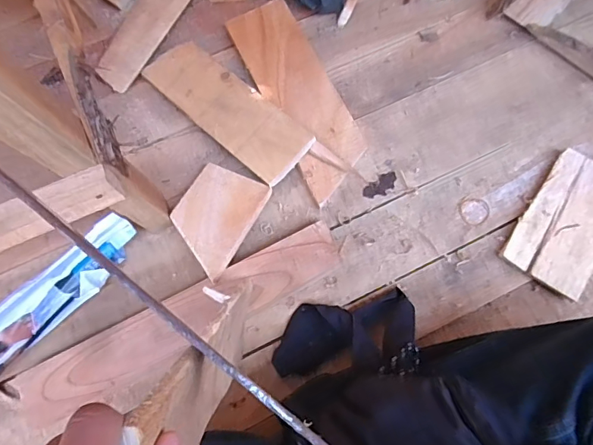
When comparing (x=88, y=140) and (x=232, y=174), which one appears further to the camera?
(x=232, y=174)

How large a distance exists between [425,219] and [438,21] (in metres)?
0.315

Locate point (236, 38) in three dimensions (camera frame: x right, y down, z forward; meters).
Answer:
(-0.087, -0.267, 0.651)

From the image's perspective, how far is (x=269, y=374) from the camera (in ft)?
1.774

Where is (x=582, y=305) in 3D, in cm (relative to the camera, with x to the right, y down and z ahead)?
(34.5, 9.9, 56.4)

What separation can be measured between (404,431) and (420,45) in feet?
1.753

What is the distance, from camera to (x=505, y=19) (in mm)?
667

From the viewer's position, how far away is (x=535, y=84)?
0.656 metres

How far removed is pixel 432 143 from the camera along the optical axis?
0.626 m

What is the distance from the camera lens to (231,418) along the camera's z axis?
520 mm

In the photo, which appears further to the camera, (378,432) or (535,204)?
(535,204)

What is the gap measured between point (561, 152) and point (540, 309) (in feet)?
0.691

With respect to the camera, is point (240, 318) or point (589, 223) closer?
point (240, 318)

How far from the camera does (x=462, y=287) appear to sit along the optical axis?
1.872 feet

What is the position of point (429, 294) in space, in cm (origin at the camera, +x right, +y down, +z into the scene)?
(16.2, 8.7, 56.6)

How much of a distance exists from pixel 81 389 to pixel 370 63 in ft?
1.836

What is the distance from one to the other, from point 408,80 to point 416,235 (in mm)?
237

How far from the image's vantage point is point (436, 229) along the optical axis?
586mm

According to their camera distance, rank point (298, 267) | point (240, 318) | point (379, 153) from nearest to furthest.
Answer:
point (240, 318)
point (298, 267)
point (379, 153)

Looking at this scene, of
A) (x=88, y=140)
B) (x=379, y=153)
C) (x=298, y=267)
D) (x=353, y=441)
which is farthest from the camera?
(x=379, y=153)

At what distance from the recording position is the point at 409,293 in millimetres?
566

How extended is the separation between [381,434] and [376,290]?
22.3 centimetres

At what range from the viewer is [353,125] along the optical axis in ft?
1.995
